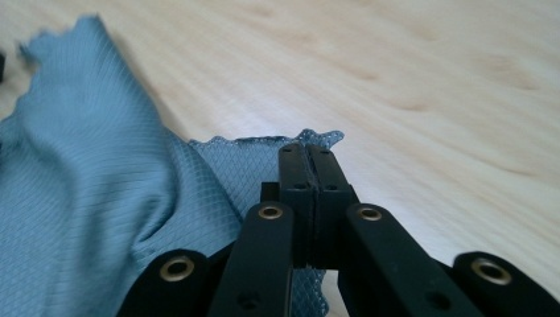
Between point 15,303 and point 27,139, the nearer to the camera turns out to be point 15,303.
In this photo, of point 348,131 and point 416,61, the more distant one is point 416,61.
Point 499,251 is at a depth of 13 centimetres.
